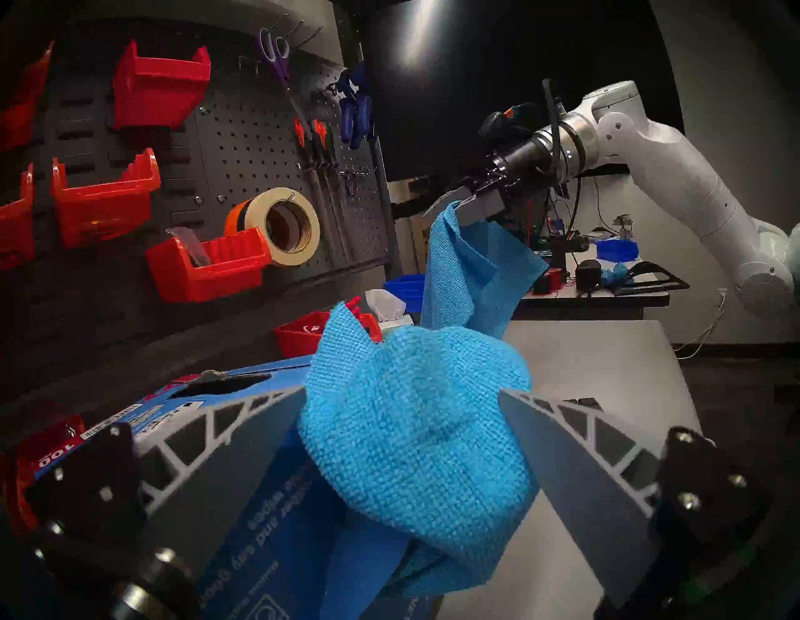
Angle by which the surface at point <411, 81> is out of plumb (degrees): 1
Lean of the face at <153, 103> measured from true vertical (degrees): 88
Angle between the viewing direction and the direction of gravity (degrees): 75
